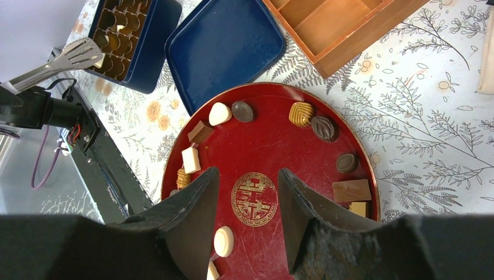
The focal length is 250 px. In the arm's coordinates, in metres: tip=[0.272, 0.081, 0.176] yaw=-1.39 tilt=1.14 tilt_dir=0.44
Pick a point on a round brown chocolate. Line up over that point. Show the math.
Round brown chocolate: pixel (347, 163)
Spot straight below the gripper: (321, 182)
Offset right in the image ≈ 0.032 m
Offset up in the image ≈ 0.020 m
Image right, in the arm's axes = (cos(yaw), sin(yaw)) = (cos(-1.39), sin(-1.39)) = (0.180, -0.984)
Image up, in the arm's axes = (-sin(yaw), cos(yaw)) = (0.984, 0.180)
Move = offset right × image right + offset up × image up = 0.032 × (0.180, -0.984) + 0.020 × (0.984, 0.180) = (0.025, -0.028) m
Goal = tip + move = (0.272, 0.081) + (0.025, -0.028) = (0.297, 0.053) m
Length of the move = √(0.025² + (-0.028)²) = 0.038 m
Lined up already (within 0.02 m)? 0.038 ≥ 0.02, so no
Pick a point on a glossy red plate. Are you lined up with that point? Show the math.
Glossy red plate: pixel (261, 146)
Spot straight below the gripper: (321, 182)
Offset right in the image ≈ -0.076 m
Offset up in the image ≈ 0.050 m
Image right, in the arm's axes = (cos(yaw), sin(yaw)) = (cos(-1.39), sin(-1.39)) = (0.180, -0.984)
Image up, in the arm's axes = (-sin(yaw), cos(yaw)) = (0.984, 0.180)
Move = offset right × image right + offset up × image up = -0.076 × (0.180, -0.984) + 0.050 × (0.984, 0.180) = (0.036, 0.084) m
Goal = tip + move = (0.272, 0.081) + (0.036, 0.084) = (0.308, 0.165) m
Length of the move = √(0.036² + 0.084²) = 0.091 m
Lined up (within 0.02 m)? 0.091 ≥ 0.02, so no
